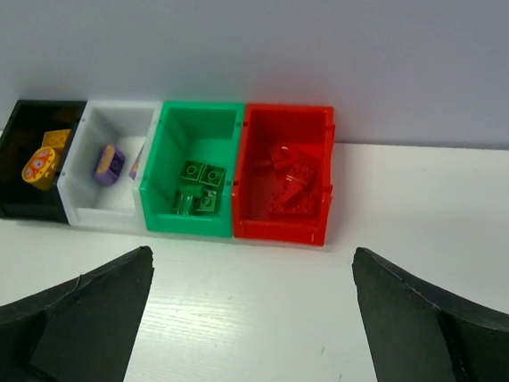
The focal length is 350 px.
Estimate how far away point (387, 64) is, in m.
0.396
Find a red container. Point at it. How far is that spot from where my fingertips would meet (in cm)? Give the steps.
Where the fingertips would meet: at (251, 256), depth ≈ 14.9 cm
Red container: at (281, 196), depth ≈ 48.5 cm
Ahead = object depth − fingertip depth = 48.5 − 14.9 = 33.6 cm
Right of the fingertips ≈ 2.9 cm
Down from the fingertips ≈ -4.0 cm
Straight-line distance = √(ahead² + right² + down²) = √(33.6² + 2.9² + (-4.0)²) = 34.0 cm
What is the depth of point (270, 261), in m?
0.477
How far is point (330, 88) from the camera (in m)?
0.442
